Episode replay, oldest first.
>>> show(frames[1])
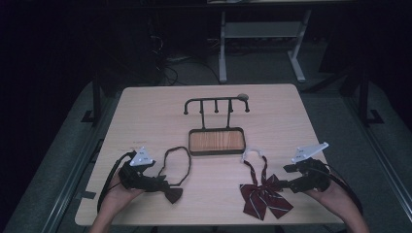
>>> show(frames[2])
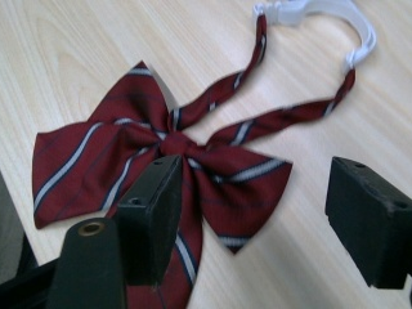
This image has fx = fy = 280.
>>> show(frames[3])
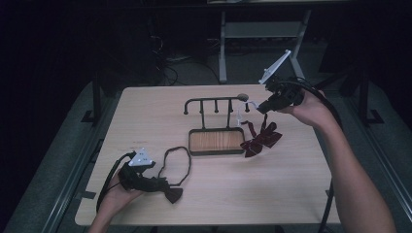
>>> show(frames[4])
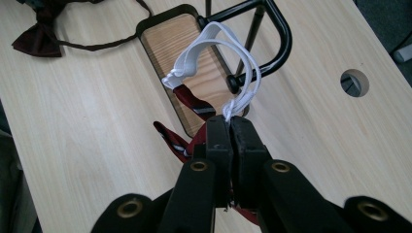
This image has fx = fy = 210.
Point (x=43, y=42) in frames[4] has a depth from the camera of 0.32 m.
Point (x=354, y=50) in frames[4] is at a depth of 0.36 m.
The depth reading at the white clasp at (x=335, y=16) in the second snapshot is 0.19 m.
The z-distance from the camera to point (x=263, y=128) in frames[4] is 0.33 m.
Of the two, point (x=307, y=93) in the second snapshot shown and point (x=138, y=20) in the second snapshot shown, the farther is point (x=138, y=20) in the second snapshot shown.
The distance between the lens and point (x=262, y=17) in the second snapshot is 0.19 m.
